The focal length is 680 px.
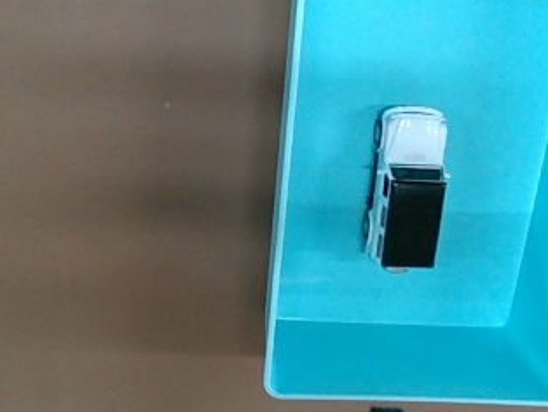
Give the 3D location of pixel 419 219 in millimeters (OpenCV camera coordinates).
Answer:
(110, 10, 525)

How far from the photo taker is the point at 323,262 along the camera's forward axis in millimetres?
593

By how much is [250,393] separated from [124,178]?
236 mm

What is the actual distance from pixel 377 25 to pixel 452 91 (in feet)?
0.272

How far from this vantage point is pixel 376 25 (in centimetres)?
52.5

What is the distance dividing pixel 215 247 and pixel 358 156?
5.60 inches

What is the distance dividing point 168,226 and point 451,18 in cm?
28.1

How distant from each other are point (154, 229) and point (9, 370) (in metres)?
0.194

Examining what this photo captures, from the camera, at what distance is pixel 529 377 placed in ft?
1.853

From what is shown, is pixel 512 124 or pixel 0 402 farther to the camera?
pixel 0 402

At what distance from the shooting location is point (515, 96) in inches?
21.90

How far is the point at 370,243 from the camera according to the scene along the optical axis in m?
0.558

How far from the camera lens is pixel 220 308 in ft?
1.965

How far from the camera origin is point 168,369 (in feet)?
2.022

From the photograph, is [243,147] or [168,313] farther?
[168,313]

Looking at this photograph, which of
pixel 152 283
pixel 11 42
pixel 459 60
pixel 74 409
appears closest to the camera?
pixel 11 42

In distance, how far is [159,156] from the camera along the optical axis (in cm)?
54.4

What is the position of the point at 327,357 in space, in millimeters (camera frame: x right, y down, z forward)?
(43, 124, 565)

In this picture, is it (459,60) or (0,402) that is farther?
(0,402)

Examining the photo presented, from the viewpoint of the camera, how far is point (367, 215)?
1.894 ft

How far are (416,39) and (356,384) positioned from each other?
0.893 feet

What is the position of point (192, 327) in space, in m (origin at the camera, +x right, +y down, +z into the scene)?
(-0.073, 0.108, 0.604)

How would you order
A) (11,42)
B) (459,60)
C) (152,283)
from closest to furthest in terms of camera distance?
(11,42)
(459,60)
(152,283)
